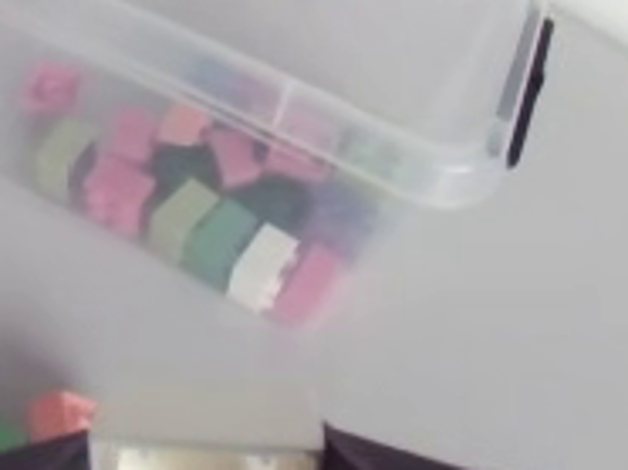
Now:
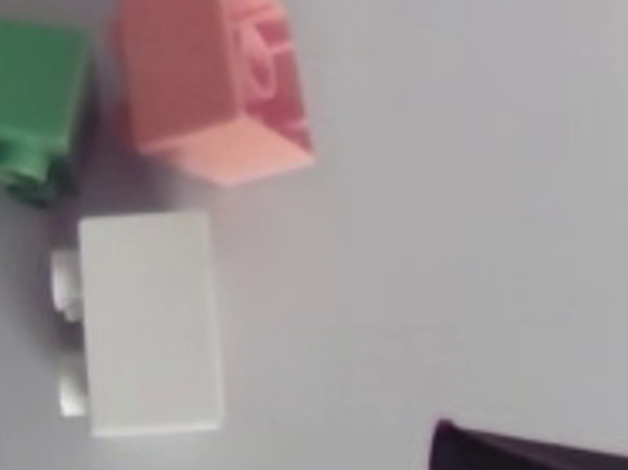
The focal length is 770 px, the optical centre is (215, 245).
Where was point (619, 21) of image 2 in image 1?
[273, 370]
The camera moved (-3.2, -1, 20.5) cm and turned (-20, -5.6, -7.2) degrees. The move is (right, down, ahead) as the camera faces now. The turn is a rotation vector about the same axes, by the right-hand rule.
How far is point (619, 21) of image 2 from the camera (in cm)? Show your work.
In image 1: (273, 370)
Lens distortion: too large to triangulate
Depth ≈ 16.3 cm
